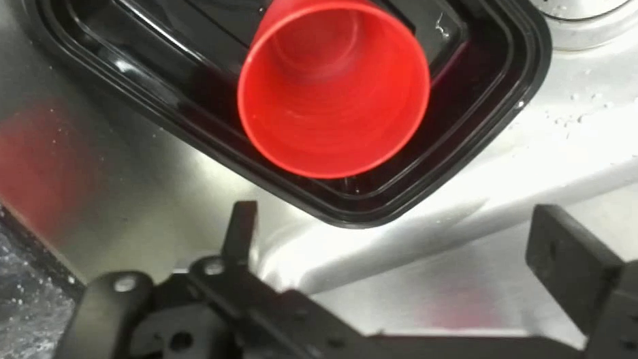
In this image, the depth of the spot at (2, 76) is roughly 202 mm.
Measured from the camera, the spot at (60, 129) is 225 mm away.
Going straight from the spot at (2, 76) to the spot at (232, 191) covers 154 mm.
The camera's distance to the spot at (442, 296) comes out to 345 mm.
Between the spot at (488, 306) and the spot at (208, 95), the object deeper in the scene is the spot at (488, 306).
From where the picture was taken, the spot at (232, 191) is about 327 mm away.
